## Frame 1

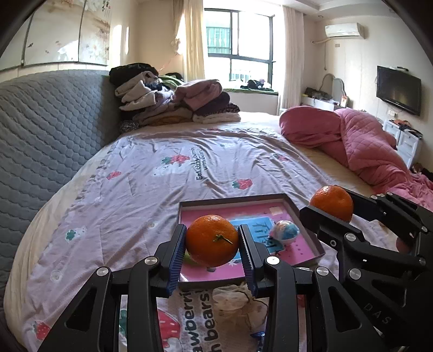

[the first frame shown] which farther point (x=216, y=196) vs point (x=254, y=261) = Point (x=216, y=196).
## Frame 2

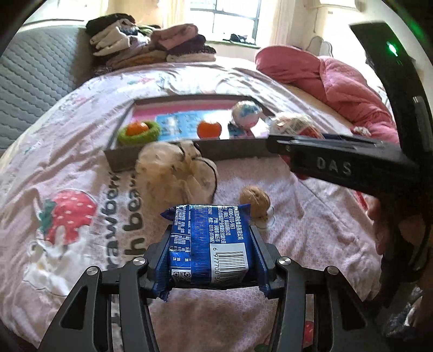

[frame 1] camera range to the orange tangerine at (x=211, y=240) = 10.3 cm.
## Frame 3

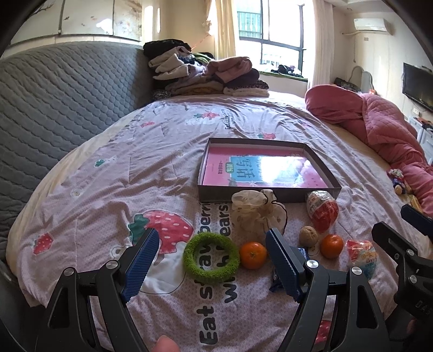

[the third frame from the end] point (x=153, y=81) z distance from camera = 117.4 cm.
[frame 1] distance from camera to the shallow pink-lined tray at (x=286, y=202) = 45.3 cm.
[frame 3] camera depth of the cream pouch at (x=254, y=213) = 23.7 cm.
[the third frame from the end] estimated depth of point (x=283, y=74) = 238.5 cm.
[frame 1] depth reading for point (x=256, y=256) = 8.4 cm.
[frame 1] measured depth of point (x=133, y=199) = 47.2 cm.
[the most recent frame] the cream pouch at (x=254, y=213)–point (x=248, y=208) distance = 1.3 cm.
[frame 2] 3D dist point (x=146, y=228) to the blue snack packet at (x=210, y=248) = 9.6 cm.
